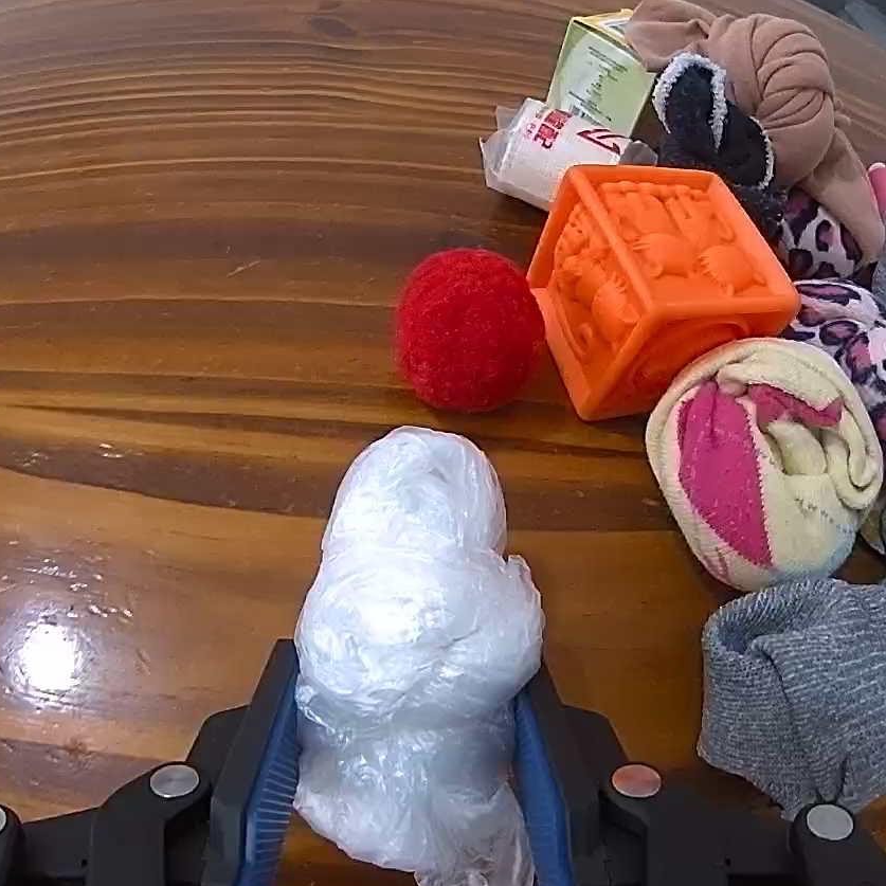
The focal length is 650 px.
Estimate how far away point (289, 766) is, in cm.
9.4
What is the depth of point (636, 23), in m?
0.175
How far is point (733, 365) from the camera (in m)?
0.136
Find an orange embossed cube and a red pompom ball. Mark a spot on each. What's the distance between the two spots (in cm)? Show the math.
Orange embossed cube: pixel (651, 268), depth ≈ 13.3 cm
Red pompom ball: pixel (469, 320), depth ≈ 14.2 cm
Gap across the image ≈ 4.3 cm
Depth gap = 14.2 - 13.3 = 0.9 cm
Total distance = sqrt(gap across the image^2 + depth gap^2) = sqrt(4.3^2 + 0.9^2) = 4.4 cm
